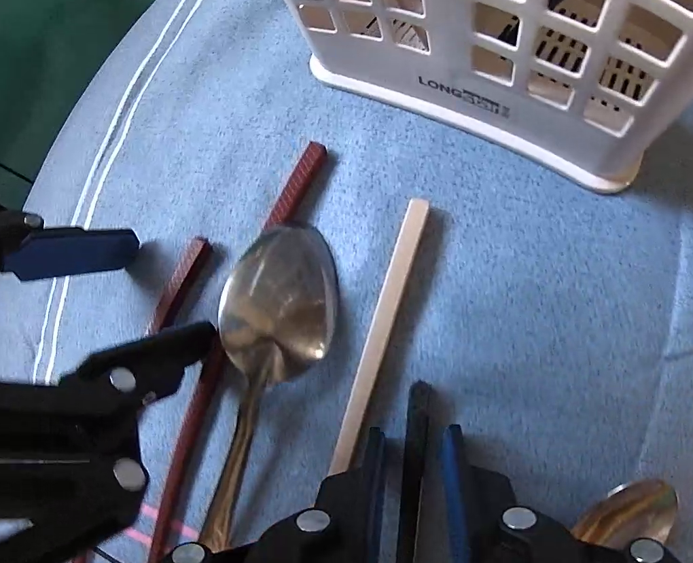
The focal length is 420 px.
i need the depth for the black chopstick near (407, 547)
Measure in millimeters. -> about 115 mm
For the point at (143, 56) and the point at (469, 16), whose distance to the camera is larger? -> the point at (143, 56)
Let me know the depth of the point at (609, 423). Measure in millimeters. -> about 110 mm
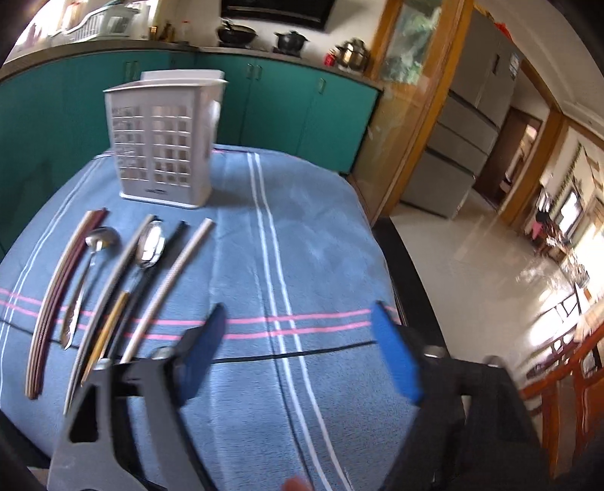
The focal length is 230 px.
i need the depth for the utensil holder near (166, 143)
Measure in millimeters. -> about 214 mm
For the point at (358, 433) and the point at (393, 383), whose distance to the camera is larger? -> the point at (393, 383)
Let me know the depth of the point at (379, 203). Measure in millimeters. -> about 1230 mm
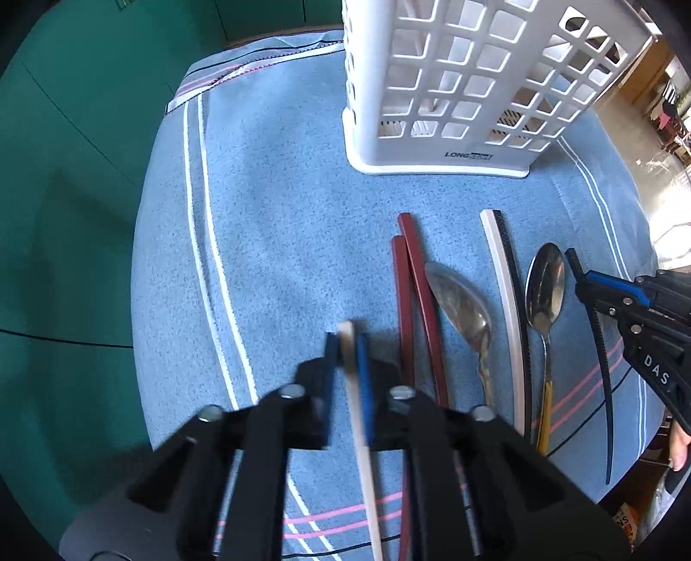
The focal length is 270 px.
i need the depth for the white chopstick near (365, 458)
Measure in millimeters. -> about 114 mm
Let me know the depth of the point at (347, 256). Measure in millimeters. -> about 142 mm
